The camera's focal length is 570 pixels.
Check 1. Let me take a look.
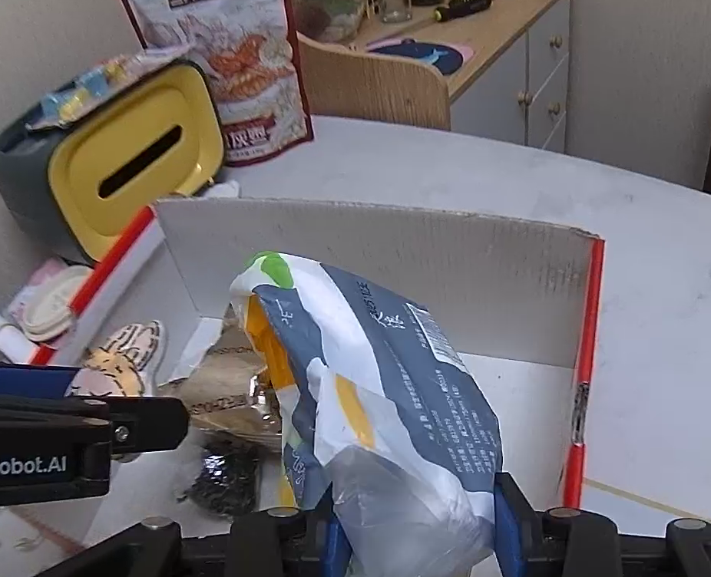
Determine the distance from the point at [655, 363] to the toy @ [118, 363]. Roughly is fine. roughly 0.31 meters
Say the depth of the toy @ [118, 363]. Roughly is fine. Looks like 0.20 meters.
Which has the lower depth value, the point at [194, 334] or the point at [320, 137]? The point at [194, 334] is nearer.
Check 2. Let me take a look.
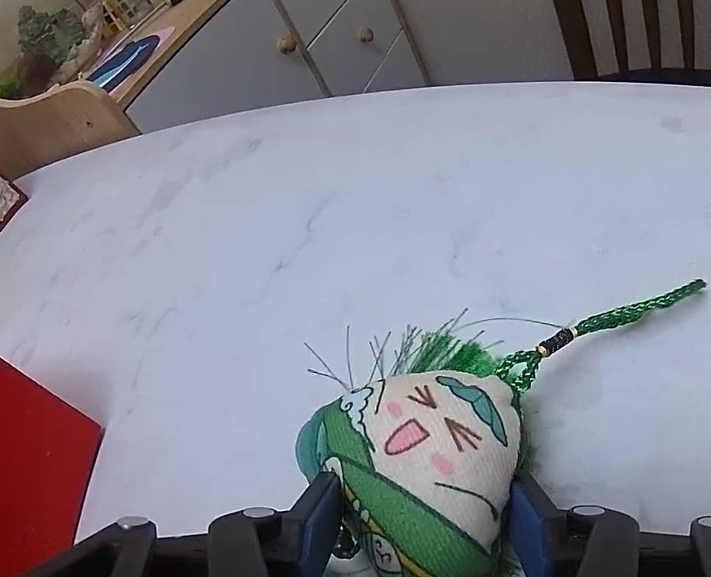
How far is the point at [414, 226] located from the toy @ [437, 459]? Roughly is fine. Looks like 0.15 meters.
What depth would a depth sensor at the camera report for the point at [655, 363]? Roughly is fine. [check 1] 0.33 meters, roughly.
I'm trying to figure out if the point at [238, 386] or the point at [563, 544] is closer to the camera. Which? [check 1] Closer: the point at [563, 544]
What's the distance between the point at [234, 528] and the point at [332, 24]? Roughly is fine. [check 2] Somewhere around 0.80 meters.
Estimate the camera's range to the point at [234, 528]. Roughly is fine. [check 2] 0.09 meters or so.
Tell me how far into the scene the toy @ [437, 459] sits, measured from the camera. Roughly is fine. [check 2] It's 0.12 meters away.
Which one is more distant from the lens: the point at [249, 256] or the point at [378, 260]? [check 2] The more distant is the point at [249, 256].
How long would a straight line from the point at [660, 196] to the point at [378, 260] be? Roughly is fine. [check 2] Roughly 0.12 meters in a straight line.
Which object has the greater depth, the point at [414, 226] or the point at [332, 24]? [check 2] The point at [332, 24].
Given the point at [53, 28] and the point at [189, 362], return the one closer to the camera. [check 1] the point at [189, 362]
